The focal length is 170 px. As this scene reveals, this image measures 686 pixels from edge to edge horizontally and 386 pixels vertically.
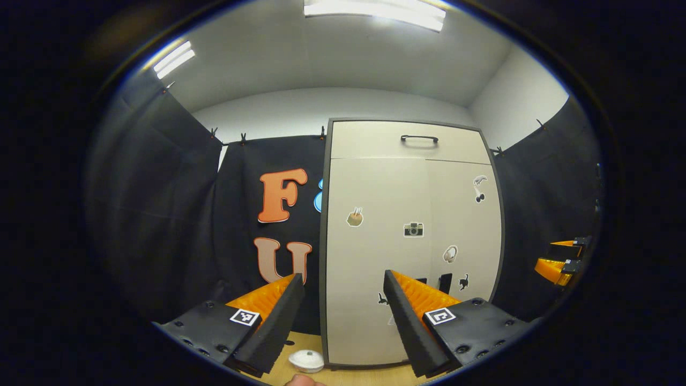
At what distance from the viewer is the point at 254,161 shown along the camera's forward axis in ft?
2.994

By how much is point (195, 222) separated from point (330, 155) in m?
0.774

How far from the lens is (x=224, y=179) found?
82.0 centimetres

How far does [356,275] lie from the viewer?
348 mm

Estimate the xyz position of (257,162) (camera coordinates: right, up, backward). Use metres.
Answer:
(-0.501, 0.220, -0.912)

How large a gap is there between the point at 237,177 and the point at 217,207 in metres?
0.236

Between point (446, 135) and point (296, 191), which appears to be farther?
point (296, 191)

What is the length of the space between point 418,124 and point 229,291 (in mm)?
1237

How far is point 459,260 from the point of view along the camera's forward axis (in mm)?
323

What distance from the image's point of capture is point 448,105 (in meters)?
1.891

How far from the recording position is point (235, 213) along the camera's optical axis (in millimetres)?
802

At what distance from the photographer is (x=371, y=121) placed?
0.495m

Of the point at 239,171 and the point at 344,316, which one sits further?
the point at 239,171

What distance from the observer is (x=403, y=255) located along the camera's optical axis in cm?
34.6

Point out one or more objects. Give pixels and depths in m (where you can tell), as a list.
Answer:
- pale shoe cabinet (375, 257): 0.354 m
- wooden floor (343, 378)

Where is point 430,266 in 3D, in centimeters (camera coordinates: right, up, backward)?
(20.7, -19.0, -33.0)

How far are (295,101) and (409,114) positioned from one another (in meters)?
1.474

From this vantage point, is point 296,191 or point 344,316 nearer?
point 344,316
